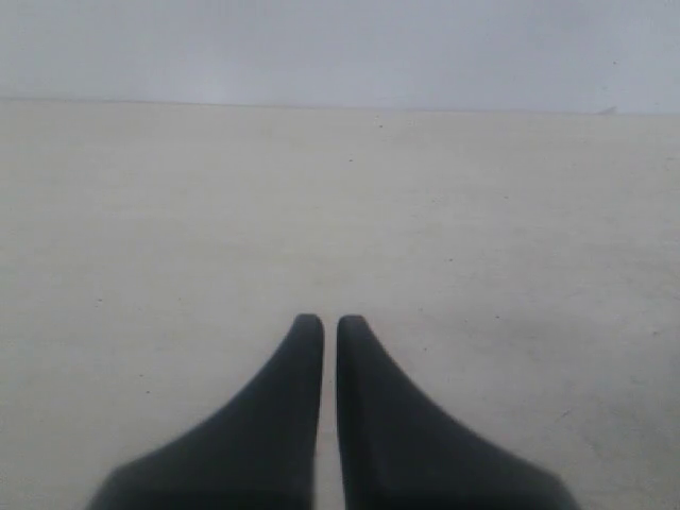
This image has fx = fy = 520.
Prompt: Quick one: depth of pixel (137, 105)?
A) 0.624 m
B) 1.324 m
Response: A

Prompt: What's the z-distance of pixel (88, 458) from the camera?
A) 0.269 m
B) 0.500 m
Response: A

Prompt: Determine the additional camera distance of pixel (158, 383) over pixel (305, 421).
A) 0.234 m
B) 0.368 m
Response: A

